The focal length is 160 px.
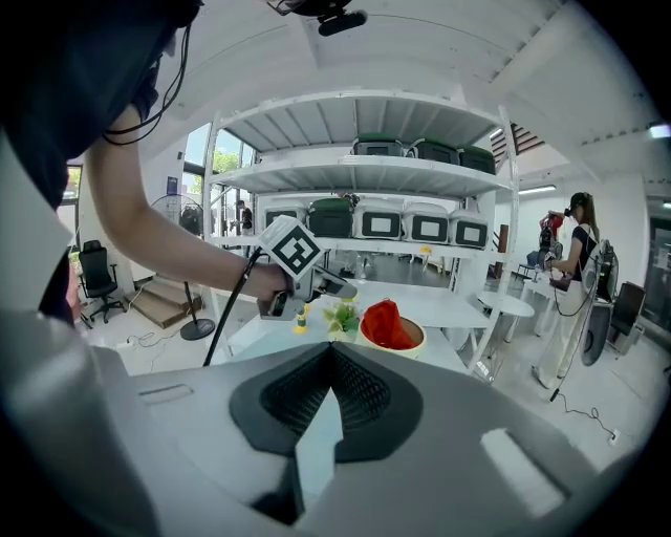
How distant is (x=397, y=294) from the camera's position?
3.768 feet

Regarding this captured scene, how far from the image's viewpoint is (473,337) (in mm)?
878

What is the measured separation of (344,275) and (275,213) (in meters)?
1.963

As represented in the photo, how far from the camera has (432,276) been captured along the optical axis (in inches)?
117.66

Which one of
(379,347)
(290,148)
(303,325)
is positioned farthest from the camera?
(290,148)

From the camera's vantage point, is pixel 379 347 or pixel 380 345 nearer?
pixel 379 347

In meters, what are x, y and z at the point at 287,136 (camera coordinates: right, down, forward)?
(-0.383, -1.068, 1.069)

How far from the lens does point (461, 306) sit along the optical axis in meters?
0.948

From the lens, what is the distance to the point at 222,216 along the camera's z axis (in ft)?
14.842

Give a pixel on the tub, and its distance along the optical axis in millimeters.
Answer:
[392,327], 427 millimeters

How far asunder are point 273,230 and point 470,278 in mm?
1536

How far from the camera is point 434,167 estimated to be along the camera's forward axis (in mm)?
618

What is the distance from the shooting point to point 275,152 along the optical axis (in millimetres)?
1283

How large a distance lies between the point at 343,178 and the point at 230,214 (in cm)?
527.7

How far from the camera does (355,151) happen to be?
80.5 centimetres

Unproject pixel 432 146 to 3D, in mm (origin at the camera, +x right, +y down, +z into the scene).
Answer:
(547, -666, 673)

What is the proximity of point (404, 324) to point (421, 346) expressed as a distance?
0.120 meters

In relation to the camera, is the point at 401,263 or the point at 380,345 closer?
the point at 380,345
